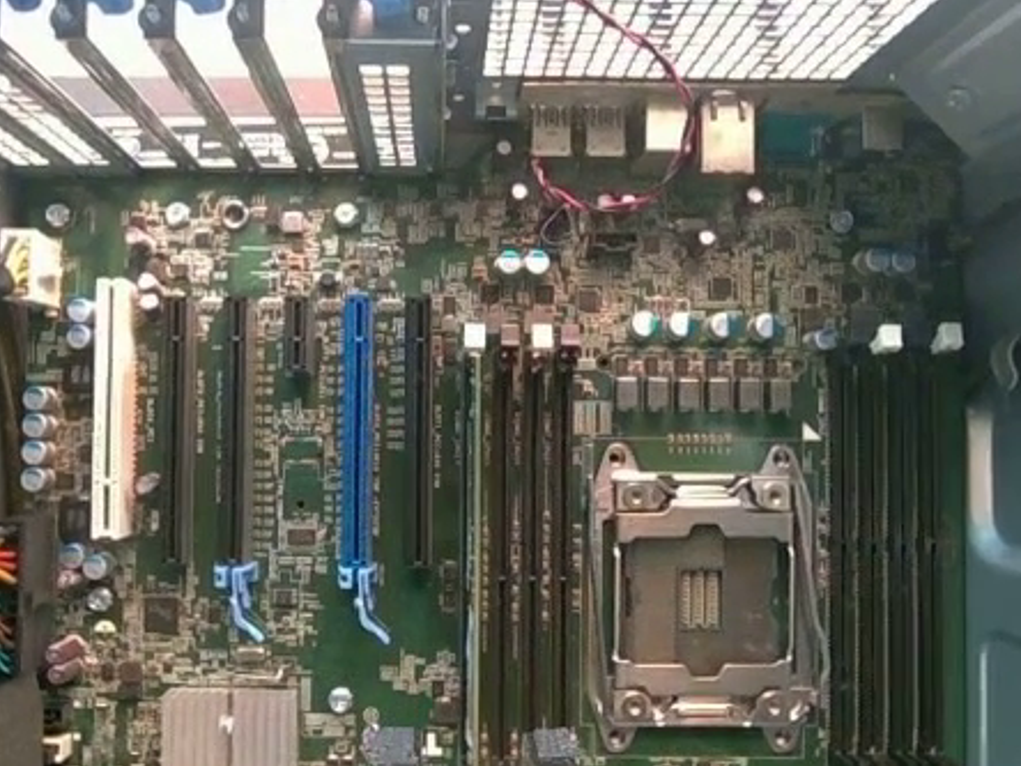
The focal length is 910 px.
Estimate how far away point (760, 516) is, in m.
0.301
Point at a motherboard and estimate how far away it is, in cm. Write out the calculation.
Pixel: (449, 465)
Edges: (62, 537), (961, 520)
Apparent size = √((961 - 62)² + (537 - 520)²) = 899 px
Actual size ≈ 30.7 cm
Depth = focal length × actual size / apparent size = 910 × 30.7 / 899 = 31.1 cm
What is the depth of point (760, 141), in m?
0.307
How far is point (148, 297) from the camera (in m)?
0.301
